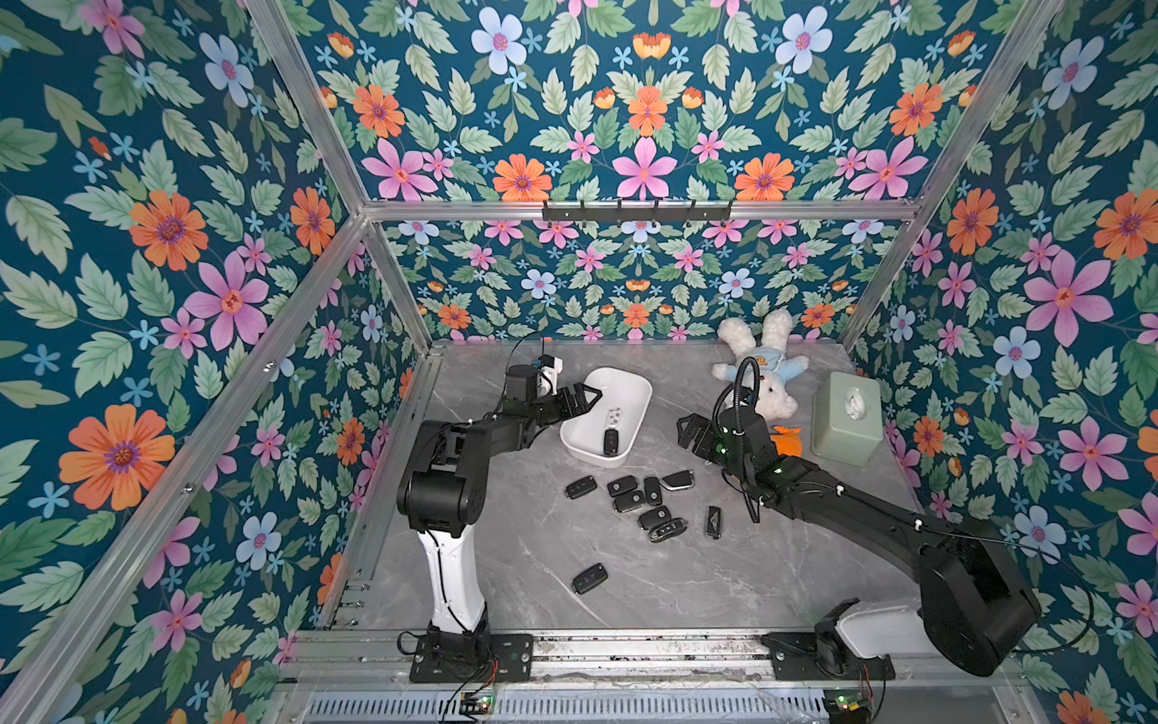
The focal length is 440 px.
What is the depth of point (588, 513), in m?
0.918
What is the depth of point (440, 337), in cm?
125.9
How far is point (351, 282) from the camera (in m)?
0.956
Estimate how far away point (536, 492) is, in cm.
95.5
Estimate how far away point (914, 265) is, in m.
1.002
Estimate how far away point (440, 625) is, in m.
0.635
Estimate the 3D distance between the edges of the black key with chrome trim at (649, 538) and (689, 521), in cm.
8.8
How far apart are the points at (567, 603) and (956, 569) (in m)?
0.612
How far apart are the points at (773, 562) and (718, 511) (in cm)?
13.7
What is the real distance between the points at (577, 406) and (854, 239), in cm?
74.8
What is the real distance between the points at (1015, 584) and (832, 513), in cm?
17.4
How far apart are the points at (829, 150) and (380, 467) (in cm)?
118.5
